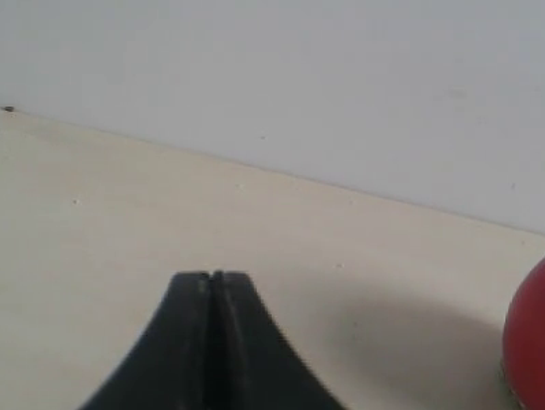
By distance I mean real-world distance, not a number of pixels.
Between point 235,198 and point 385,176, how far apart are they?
14.7 cm

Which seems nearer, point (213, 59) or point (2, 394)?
point (2, 394)

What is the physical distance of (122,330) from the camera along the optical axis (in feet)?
1.41

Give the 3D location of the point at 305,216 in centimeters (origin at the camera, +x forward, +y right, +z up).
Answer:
(61.2, 2.9, -1.0)

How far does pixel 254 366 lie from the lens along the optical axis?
8.7 centimetres

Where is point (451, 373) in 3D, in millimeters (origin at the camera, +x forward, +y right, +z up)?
(474, 117, -110)

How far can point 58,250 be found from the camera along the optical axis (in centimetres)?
48.4

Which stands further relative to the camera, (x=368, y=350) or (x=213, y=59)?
(x=213, y=59)

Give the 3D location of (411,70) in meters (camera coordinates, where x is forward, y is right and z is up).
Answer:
(0.585, 0.119, 0.116)

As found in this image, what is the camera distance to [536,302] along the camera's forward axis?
1.409 feet

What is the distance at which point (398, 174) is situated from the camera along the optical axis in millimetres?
646

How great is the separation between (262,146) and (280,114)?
1.58 inches

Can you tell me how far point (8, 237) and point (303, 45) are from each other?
291 millimetres

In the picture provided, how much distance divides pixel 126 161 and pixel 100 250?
14.8 cm

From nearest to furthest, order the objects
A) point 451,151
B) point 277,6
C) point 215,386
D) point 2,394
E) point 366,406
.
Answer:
point 215,386
point 2,394
point 366,406
point 277,6
point 451,151

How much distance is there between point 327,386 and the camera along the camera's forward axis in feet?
1.42

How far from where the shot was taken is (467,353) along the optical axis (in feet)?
1.63

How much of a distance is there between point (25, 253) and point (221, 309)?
0.41m

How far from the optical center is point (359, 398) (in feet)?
1.42

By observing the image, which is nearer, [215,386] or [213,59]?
[215,386]

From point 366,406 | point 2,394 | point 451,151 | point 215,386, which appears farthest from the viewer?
point 451,151

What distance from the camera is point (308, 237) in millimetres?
583

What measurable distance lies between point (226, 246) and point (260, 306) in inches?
17.29
